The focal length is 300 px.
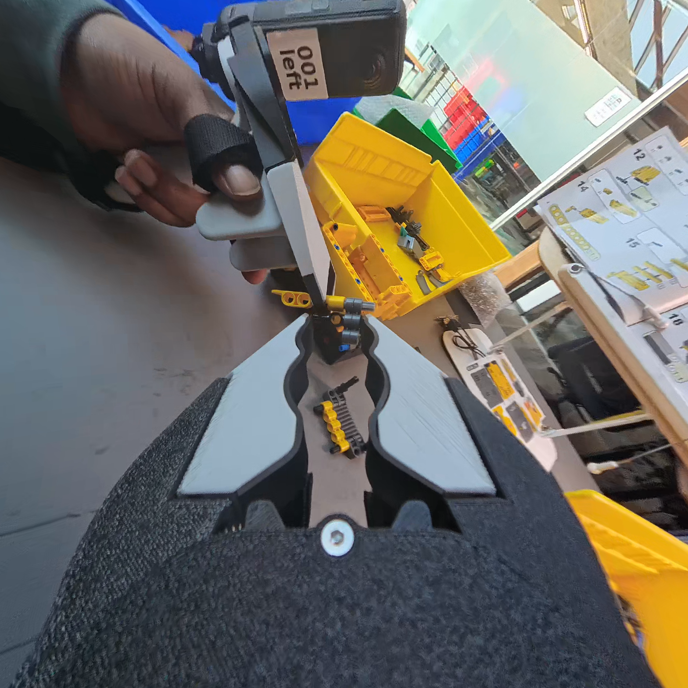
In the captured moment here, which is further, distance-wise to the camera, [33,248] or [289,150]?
[33,248]

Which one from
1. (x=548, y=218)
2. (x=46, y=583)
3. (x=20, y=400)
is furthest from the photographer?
(x=548, y=218)

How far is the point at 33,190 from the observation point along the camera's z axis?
0.18m

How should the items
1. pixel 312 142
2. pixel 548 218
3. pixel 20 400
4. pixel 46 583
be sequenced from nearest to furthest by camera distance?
pixel 46 583
pixel 20 400
pixel 548 218
pixel 312 142

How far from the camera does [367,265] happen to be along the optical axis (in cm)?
28.1

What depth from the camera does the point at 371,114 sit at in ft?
1.72

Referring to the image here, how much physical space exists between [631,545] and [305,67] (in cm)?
47.7

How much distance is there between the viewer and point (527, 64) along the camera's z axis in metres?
3.56

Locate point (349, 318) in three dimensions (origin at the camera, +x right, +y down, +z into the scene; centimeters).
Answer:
(0.3, -1.3, 14.7)

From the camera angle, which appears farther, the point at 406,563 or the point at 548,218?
the point at 548,218

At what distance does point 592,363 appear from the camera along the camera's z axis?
2056 millimetres

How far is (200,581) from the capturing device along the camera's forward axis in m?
0.05

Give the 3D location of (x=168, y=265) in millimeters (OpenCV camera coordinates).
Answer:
(-126, -57, 213)

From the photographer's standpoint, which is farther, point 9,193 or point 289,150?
point 9,193

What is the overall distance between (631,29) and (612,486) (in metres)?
4.63

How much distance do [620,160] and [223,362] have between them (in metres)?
0.47

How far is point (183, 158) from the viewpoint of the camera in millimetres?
173

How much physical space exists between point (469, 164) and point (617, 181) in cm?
482.3

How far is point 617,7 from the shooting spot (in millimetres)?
3170

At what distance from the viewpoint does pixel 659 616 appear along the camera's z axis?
0.33 meters

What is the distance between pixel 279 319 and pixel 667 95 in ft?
15.14

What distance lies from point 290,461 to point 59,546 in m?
0.13

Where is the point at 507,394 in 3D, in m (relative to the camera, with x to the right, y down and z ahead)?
(0.236, 0.073, 0.430)
